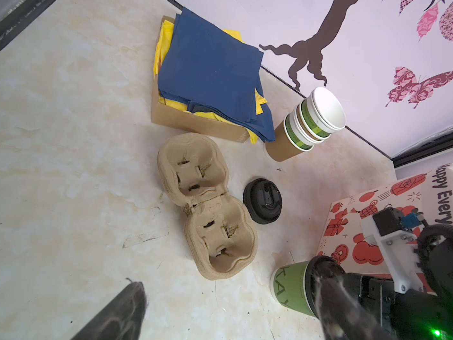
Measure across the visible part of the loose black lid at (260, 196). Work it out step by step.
Physical size ≈ 9.1 cm
Endpoints: (252, 180), (274, 221)
Size in the image = √((274 − 252)² + (221 − 180)²) = 47 px
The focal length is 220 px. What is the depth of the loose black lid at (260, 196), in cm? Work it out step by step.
Distance from the camera = focal length × physical size ÷ size in the image = 220 × 9.1 ÷ 47 = 42.6 cm
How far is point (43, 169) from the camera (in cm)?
29.7
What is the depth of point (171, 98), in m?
0.400
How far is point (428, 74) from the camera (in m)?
0.636
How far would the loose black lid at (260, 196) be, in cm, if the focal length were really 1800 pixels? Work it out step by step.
Distance from the camera = focal length × physical size ÷ size in the image = 1800 × 9.1 ÷ 47 = 348.5 cm
